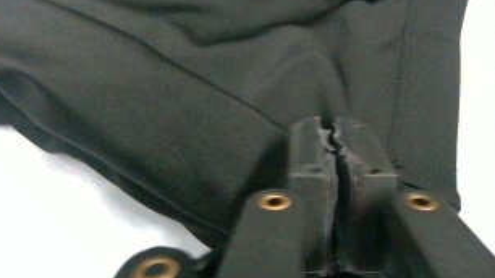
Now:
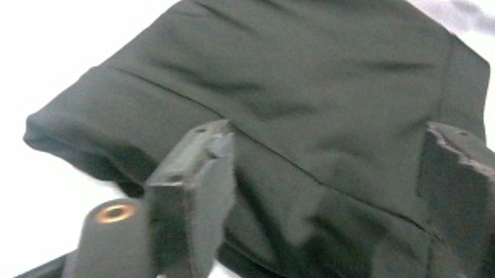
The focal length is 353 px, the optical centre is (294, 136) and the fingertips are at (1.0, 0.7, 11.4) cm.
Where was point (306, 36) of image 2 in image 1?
out of view
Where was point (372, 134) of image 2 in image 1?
[336, 61]
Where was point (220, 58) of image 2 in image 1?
out of view
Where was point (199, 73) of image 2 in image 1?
out of view
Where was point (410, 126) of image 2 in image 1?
[376, 51]
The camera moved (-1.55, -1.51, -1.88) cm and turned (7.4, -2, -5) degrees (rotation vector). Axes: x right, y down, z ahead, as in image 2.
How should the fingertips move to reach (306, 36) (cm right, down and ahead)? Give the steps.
Match in image 1: out of view, so can't triangulate
Estimated depth ≈ 20.4 cm
Right of the camera = (x − centre x) × depth ÷ focal length = (306 − 294) × 20.4 ÷ 353 = 0.7 cm
Down from the camera = (y − centre y) × depth ÷ focal length = (36 − 136) × 20.4 ÷ 353 = -5.8 cm
Offset = (right, down, depth) − fingertips = (0.7, -5.8, 20.4) − (1.0, 0.7, 11.4) = (-0.3, -6.5, 9.0) cm
Between the fingers? no
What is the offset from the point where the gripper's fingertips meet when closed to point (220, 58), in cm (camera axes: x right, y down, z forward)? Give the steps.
Match in image 1: out of view, so can't triangulate
Estimated depth ≈ 17.7 cm
Right of the camera = (x − centre x) × depth ÷ focal length = (220 − 294) × 17.7 ÷ 353 = -3.7 cm
Down from the camera = (y − centre y) × depth ÷ focal length = (58 − 136) × 17.7 ÷ 353 = -3.9 cm
Offset = (right, down, depth) − fingertips = (-3.7, -3.9, 17.7) − (1.0, 0.7, 11.4) = (-4.7, -4.6, 6.3) cm
Between the fingers? no
